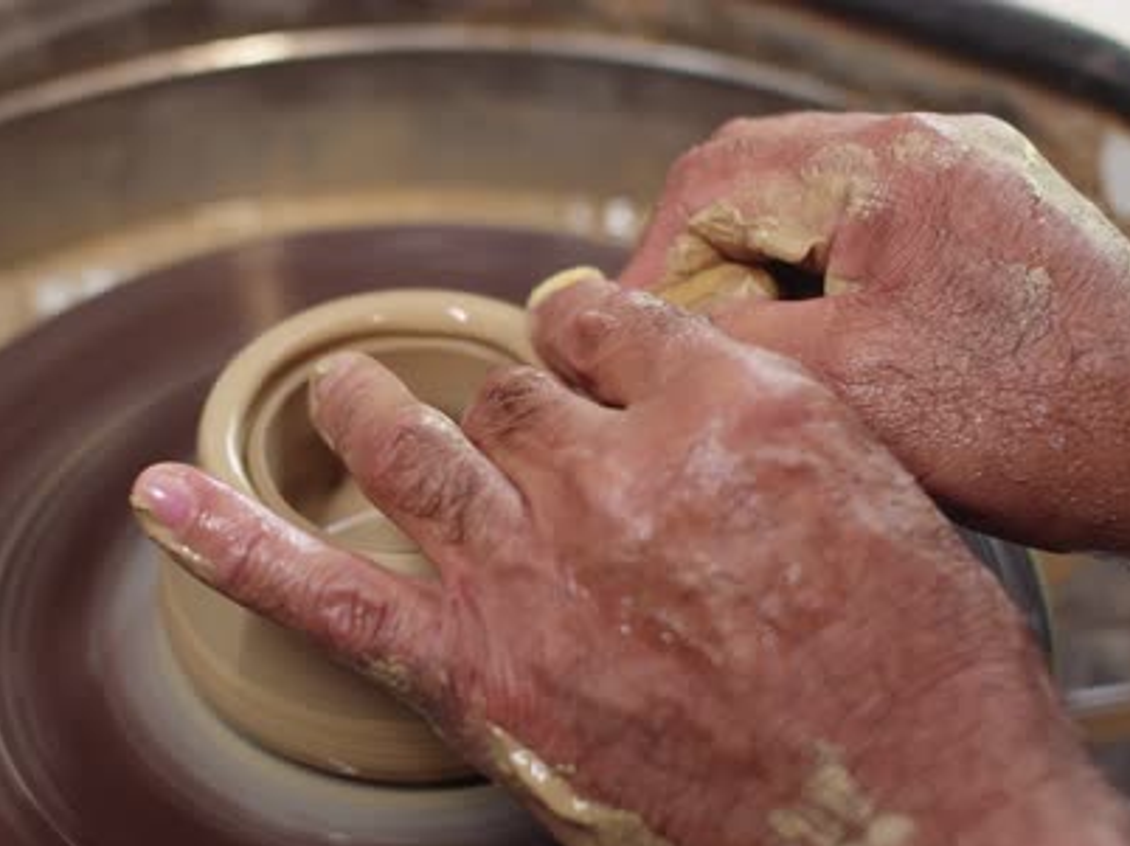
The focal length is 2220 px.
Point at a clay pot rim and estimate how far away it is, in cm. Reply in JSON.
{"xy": [330, 338], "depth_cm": 63.2}
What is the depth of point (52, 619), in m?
0.645
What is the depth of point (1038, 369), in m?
0.583
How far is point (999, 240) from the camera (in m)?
0.583
